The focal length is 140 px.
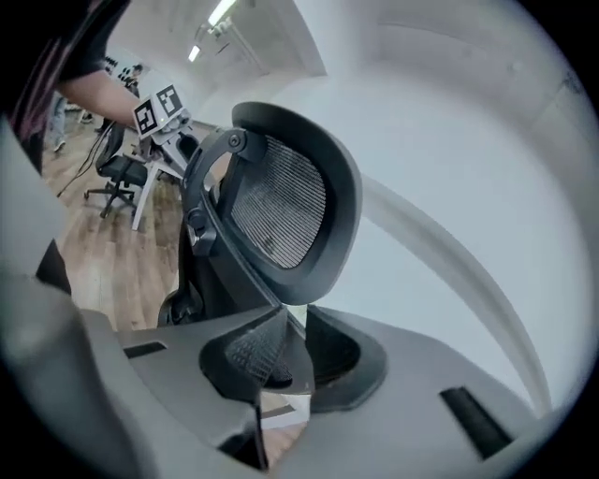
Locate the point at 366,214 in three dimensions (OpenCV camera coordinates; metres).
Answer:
(0.429, -0.148, 0.865)

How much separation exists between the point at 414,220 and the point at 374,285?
460mm

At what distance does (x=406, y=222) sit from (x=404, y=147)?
457 millimetres

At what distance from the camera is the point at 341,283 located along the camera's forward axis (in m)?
0.86

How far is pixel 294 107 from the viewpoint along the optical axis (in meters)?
0.81

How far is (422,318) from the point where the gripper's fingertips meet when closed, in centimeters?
99.2

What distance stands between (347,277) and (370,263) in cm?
16.4

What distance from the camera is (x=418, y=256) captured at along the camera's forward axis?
0.69m

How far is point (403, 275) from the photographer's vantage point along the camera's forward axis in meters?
0.71

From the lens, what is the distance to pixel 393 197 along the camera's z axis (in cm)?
69.7

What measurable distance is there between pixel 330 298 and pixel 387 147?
1014 mm

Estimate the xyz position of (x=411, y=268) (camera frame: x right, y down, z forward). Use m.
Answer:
(0.656, 0.187, 0.702)

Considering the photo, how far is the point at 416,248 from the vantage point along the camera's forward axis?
27.75 inches

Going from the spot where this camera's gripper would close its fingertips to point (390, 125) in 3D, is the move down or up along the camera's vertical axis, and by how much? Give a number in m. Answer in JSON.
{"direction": "up", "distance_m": 0.790}

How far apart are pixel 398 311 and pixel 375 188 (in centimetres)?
75.0

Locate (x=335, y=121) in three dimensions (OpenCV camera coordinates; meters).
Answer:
(0.263, -0.871, 0.867)

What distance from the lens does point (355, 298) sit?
31.67 inches

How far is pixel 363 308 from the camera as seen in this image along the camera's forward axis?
77.4cm

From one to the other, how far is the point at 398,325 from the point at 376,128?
1.25 m

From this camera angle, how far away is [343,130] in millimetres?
826

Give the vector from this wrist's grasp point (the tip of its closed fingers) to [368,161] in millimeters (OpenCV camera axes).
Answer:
(407, -503, 623)
